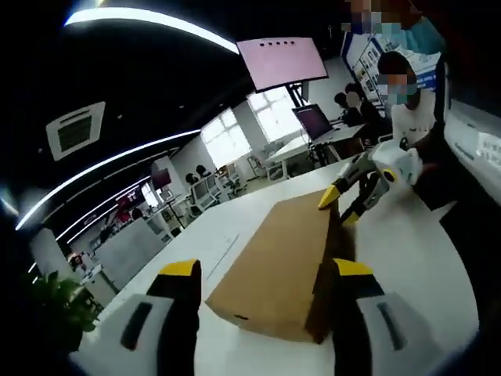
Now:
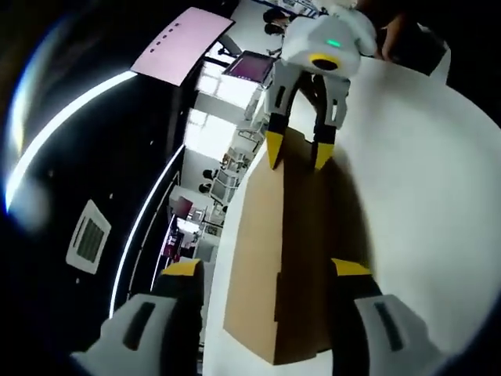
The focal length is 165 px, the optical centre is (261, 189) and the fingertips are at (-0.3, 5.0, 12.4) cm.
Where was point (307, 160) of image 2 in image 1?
[337, 216]
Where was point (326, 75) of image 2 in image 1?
[381, 179]
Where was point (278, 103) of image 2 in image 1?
[350, 175]
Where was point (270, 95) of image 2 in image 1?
[350, 169]
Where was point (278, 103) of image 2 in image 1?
[350, 176]
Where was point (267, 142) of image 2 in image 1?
[329, 192]
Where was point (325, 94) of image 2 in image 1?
[373, 188]
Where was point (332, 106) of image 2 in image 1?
[371, 196]
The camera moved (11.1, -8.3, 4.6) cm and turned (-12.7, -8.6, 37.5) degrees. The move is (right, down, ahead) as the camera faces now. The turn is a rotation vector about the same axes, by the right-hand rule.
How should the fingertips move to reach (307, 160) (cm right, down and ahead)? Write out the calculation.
Match in image 1: (337, 216)
Lens distortion: too large to triangulate
Depth ~ 22.0 cm
Right of the camera ~ 6.3 cm
Down from the camera ~ -4.1 cm
From the fingertips = (right, down, depth) - fingertips = (6.3, -4.1, 22.0) - (-0.3, 5.0, 12.4) = (6.6, -9.1, 9.6) cm
Between the fingers? no
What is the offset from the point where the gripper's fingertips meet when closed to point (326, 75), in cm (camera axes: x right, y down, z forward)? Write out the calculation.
Match in image 1: (381, 179)
Lens distortion: too large to triangulate
Depth ~ 14.8 cm
Right of the camera ~ 7.7 cm
Down from the camera ~ -13.4 cm
From the fingertips = (right, down, depth) - fingertips = (7.7, -13.4, 14.8) - (-0.3, 5.0, 12.4) = (8.0, -18.4, 2.4) cm
Between the fingers? no
